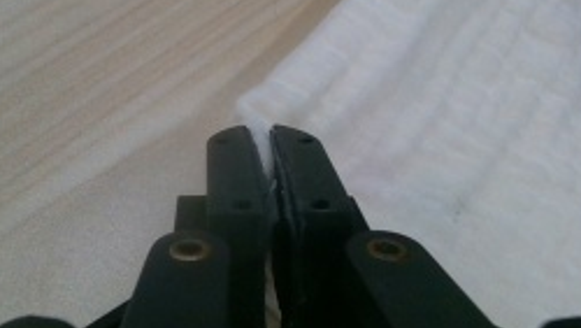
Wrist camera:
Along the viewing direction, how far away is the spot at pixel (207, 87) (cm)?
12.8 centimetres
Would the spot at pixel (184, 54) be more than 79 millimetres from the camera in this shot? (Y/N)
Y
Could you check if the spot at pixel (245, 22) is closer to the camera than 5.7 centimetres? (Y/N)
N
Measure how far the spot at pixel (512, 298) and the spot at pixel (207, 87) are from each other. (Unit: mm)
82 millimetres
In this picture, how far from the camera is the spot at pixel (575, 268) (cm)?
12.3 centimetres
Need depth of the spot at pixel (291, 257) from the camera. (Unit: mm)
80 millimetres
